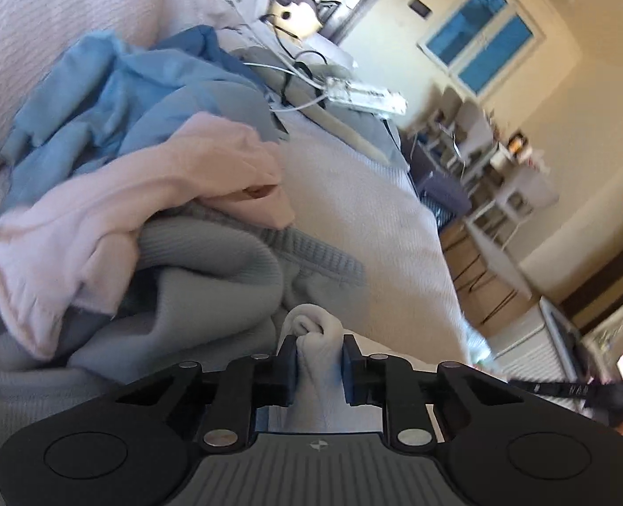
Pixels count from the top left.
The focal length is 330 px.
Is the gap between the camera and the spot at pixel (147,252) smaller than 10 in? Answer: yes
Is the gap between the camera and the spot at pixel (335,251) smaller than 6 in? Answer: no
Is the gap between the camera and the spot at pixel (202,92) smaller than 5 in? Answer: no
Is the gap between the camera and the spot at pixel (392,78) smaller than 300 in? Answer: yes
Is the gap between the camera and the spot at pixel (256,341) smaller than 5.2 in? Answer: no
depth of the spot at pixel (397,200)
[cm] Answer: roughly 52.8 cm
